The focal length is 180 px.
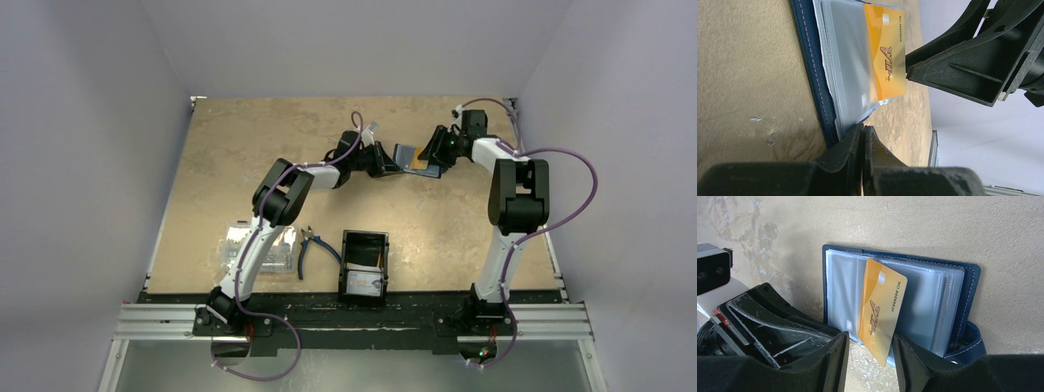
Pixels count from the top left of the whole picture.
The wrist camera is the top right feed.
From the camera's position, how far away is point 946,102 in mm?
590

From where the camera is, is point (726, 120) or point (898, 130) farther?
point (898, 130)

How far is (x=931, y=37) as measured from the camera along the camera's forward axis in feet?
1.594

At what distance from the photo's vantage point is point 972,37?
19.7 cm

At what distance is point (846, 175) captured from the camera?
58mm

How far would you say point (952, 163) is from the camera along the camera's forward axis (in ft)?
2.438

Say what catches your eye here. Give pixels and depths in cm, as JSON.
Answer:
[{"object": "sleeve", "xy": [850, 61], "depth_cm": 13.2}]

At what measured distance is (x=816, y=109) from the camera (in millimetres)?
113

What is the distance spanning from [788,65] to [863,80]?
0.215ft

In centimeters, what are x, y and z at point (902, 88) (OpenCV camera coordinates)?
(3.2, -1.1, 18.9)

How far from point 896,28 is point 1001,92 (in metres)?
0.114

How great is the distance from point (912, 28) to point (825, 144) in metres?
0.318

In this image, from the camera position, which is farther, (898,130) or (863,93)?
(898,130)

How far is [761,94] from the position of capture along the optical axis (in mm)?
82

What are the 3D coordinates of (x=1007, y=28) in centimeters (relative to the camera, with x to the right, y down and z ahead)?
(10.8, -5.6, 14.0)

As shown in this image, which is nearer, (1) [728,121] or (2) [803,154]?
(1) [728,121]

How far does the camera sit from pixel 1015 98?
0.503m

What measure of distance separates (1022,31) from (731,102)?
0.668 ft
